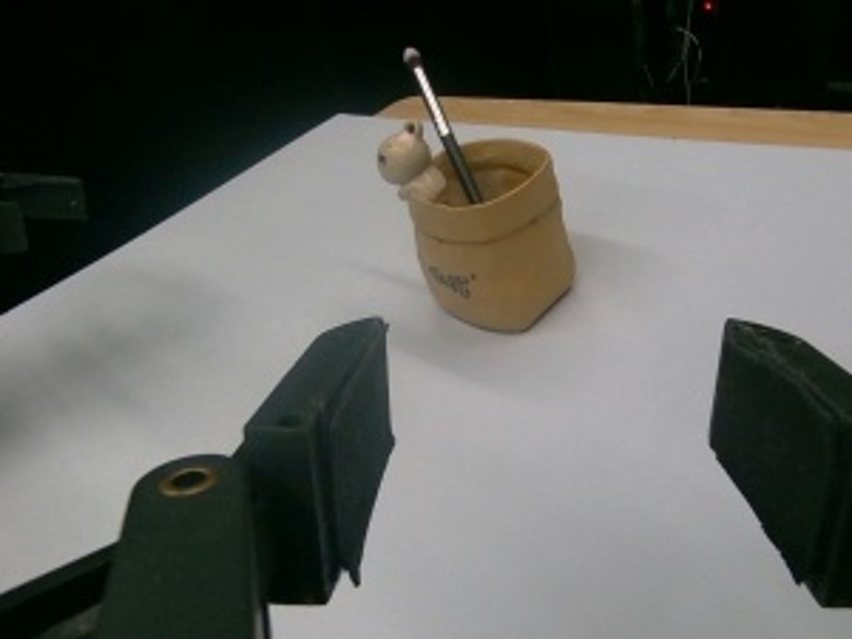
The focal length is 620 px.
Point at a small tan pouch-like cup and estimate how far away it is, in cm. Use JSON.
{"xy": [492, 248], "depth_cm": 29.0}
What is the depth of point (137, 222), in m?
0.72
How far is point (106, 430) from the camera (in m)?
0.35
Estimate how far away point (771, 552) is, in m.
0.20
